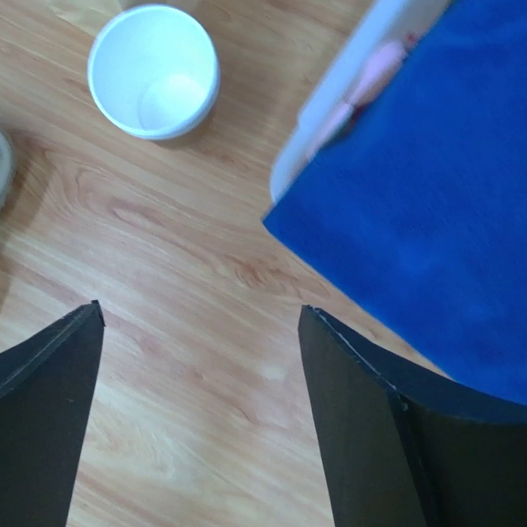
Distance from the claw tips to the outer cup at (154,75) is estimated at 30.6 centimeters.
